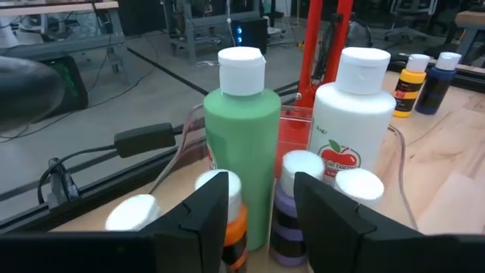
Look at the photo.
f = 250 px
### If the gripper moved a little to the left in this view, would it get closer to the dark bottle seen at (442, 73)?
No.

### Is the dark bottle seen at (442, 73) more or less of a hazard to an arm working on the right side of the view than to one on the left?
More.

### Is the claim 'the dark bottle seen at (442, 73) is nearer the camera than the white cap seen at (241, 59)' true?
No.

